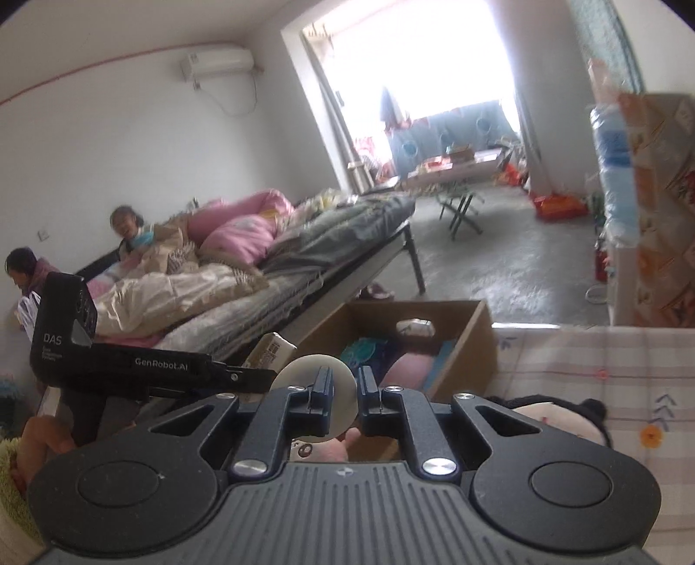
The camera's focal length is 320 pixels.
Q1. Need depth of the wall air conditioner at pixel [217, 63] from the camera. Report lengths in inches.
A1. About 94.9 inches.

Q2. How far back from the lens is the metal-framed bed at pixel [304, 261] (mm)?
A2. 974 millimetres or so.

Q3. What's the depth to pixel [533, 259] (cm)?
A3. I'd say 151.1 centimetres.

